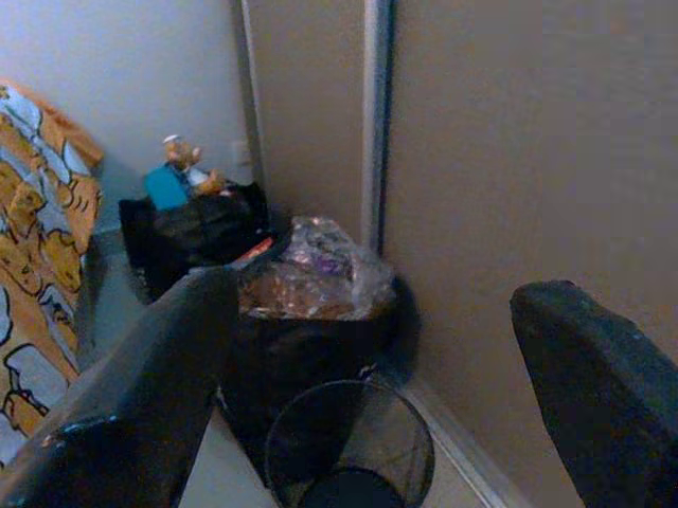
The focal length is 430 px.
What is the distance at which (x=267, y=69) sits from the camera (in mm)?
1141

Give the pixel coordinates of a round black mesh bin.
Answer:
(350, 455)

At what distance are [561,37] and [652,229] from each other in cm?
22.0

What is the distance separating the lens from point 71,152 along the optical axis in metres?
1.119

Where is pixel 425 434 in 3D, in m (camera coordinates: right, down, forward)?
(0.122, 0.271, 0.648)

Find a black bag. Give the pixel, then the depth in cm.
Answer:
[196,227], 108.3 cm

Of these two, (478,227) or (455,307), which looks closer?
(478,227)

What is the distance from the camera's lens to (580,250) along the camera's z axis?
1.680 ft

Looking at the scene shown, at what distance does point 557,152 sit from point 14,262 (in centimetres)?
73.3

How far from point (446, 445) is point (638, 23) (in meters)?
0.776

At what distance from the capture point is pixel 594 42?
0.427 metres

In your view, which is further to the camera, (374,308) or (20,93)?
(20,93)

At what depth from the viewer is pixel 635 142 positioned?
422 mm

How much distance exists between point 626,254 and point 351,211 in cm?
58.5

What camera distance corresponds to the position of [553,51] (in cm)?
46.7

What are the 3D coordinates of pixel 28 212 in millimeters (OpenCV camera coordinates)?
(-569, -76, 772)

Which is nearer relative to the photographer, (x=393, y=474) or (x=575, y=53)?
(x=575, y=53)

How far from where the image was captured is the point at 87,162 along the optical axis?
125.5cm

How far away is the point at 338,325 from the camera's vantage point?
762 mm
